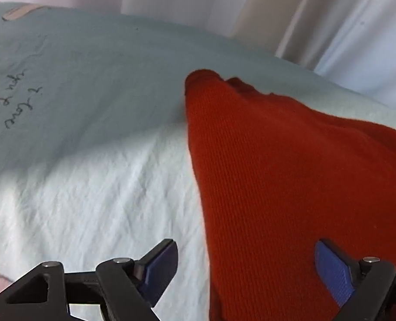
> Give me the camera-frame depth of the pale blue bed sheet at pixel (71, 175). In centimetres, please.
23.9cm.
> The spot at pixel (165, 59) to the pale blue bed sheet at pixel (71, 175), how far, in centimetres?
18.9cm.
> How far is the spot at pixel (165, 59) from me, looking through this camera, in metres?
0.367m.
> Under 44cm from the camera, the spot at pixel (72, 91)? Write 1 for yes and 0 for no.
1
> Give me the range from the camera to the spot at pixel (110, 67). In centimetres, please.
33.8cm.
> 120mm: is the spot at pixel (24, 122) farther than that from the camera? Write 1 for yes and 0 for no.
1
